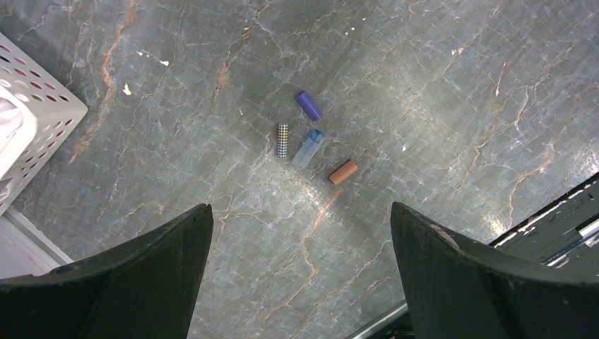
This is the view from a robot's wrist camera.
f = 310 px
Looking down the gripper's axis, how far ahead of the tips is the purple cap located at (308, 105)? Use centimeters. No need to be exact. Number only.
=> 16
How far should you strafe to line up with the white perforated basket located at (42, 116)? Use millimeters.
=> left: 202
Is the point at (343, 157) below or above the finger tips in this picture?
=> Above
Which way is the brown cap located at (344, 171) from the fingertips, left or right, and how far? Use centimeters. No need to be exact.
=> right: 4
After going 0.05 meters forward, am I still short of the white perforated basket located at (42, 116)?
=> Yes
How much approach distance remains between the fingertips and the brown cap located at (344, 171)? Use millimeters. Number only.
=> 122
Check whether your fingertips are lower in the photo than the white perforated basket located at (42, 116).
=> Yes
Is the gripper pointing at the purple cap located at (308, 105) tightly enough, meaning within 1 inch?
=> No
